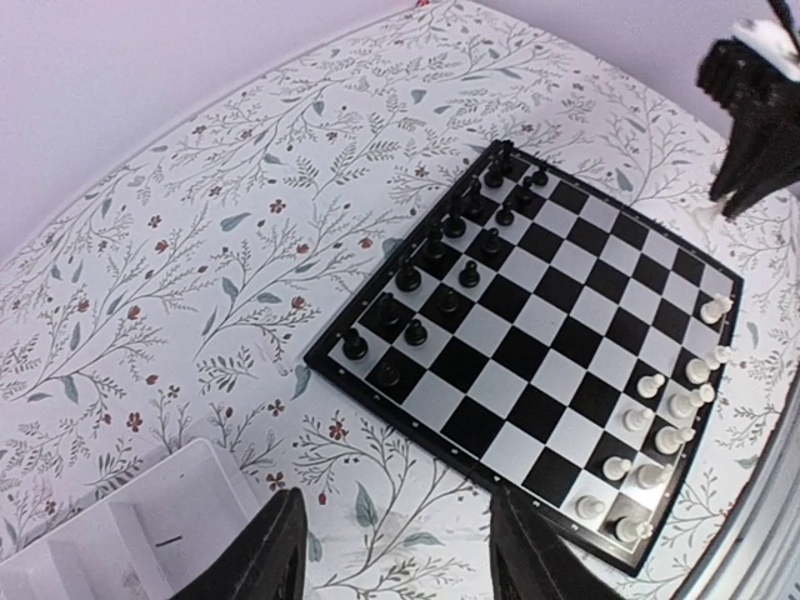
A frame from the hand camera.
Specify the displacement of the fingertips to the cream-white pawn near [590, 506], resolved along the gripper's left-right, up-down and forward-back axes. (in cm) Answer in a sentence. The fingertips need to go 12.4 centimeters right, 13.6 centimeters down and 8.9 centimeters forward.
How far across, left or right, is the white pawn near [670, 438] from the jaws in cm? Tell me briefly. It comes to 18.8 centimeters right.
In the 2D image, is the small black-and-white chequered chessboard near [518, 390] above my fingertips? Yep.
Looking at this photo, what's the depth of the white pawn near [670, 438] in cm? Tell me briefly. About 24.1 centimeters.
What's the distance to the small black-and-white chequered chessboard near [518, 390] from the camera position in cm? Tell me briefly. Its depth is about 27.9 centimeters.
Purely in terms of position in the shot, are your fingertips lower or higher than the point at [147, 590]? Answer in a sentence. The fingertips are higher in the shot.
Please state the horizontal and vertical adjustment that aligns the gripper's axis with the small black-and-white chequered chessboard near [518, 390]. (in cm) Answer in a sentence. It's 8.2 centimeters right and 9.2 centimeters down in the gripper's frame.
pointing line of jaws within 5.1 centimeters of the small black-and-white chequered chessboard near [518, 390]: nope
